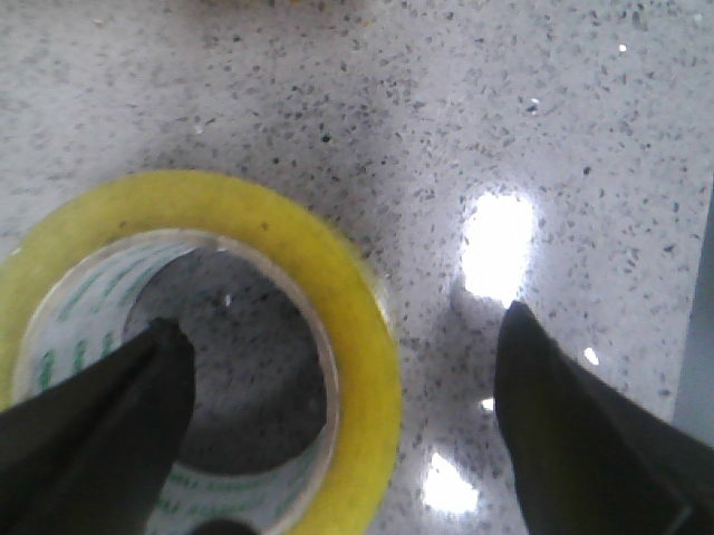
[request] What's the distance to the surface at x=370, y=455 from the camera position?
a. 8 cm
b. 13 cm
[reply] b
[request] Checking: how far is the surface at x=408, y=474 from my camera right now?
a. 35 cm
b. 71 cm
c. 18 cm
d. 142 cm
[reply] c
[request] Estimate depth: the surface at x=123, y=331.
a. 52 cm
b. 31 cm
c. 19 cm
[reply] c
